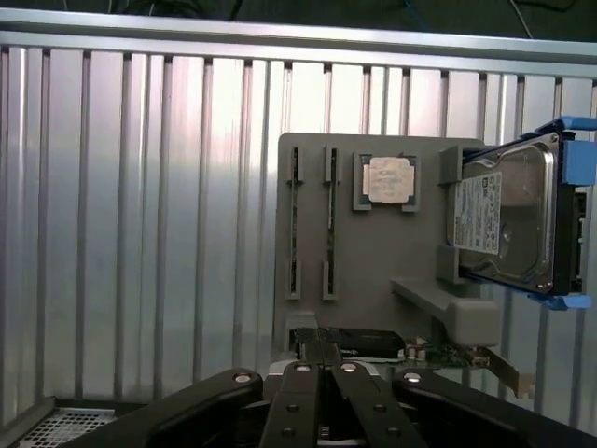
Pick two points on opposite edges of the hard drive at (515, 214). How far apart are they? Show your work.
Real size ≈ 10.3 cm
Edges: (515, 142), (515, 287)
Apparent size = 287 − 142 = 145 px
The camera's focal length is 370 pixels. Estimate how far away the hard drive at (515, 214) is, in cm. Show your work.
Distance from the camera = focal length × real size ÷ apparent size = 370 × 10.3 ÷ 145 = 26.3 cm
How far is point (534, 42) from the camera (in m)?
0.370
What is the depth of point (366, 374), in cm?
10.5
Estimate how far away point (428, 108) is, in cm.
37.0
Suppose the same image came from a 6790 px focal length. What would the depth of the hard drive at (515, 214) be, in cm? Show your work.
Distance from the camera = focal length × real size ÷ apparent size = 6790 × 10.3 ÷ 145 = 482.3 cm
